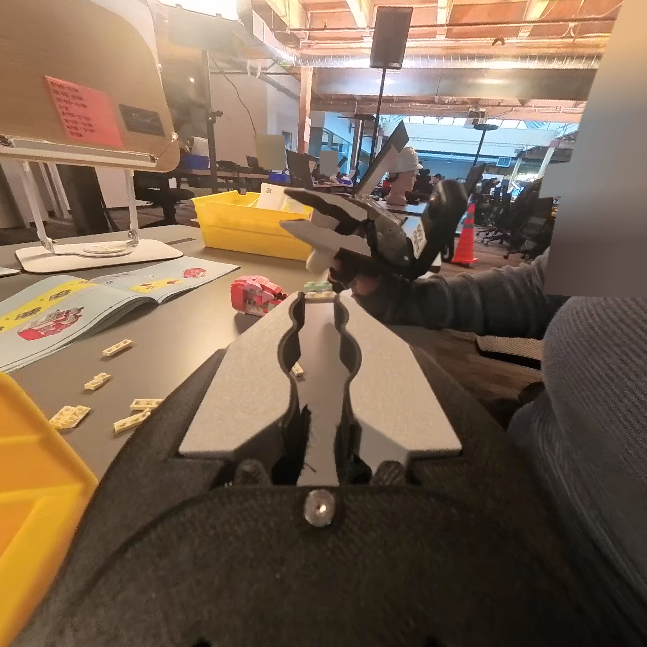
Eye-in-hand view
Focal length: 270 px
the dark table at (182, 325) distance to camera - 315 millimeters
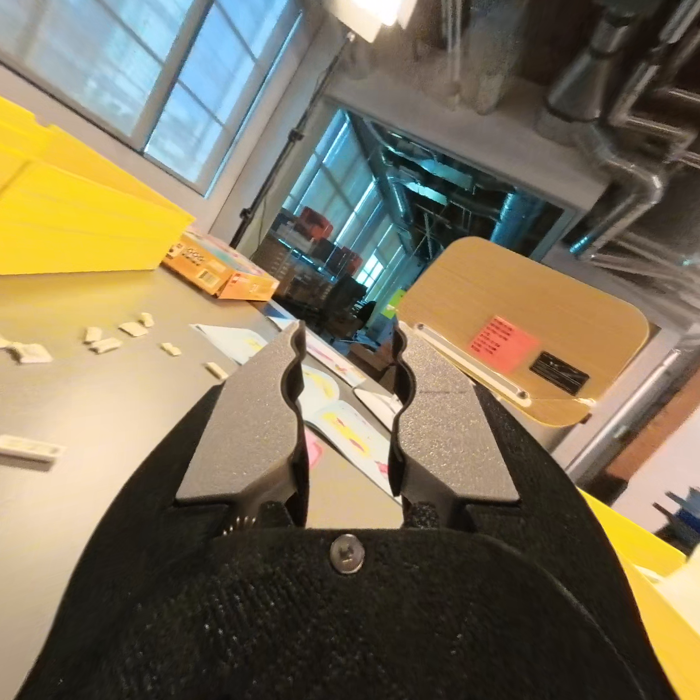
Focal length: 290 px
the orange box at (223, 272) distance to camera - 511 millimeters
